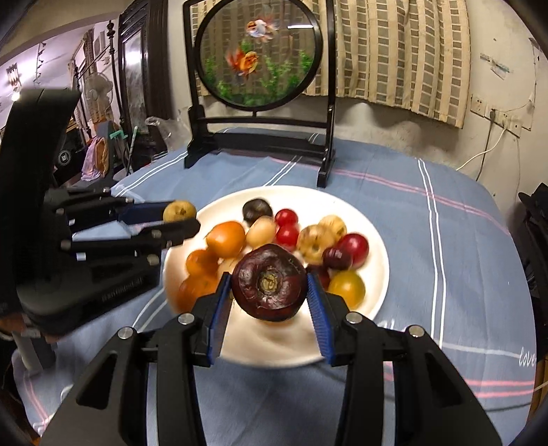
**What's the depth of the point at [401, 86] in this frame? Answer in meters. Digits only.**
0.65

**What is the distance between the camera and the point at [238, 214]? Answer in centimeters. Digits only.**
32

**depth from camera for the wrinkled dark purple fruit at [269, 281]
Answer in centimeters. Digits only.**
11

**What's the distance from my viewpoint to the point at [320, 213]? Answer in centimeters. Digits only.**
30

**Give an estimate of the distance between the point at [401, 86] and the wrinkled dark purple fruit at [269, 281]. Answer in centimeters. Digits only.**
97

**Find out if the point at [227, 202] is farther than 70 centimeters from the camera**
No.

